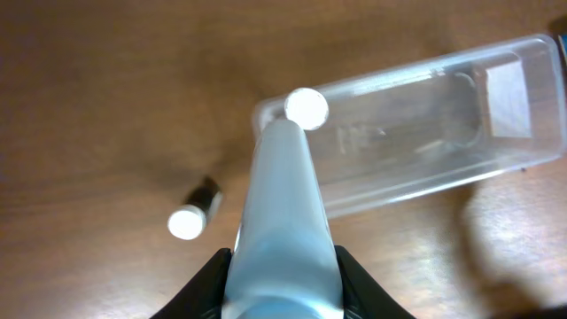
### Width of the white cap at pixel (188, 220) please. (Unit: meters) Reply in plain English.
The white cap at pixel (188, 220) has a width of 0.035 meters.

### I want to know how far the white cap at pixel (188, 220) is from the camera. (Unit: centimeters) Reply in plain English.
The white cap at pixel (188, 220) appears at a camera distance of 28.0 centimeters.

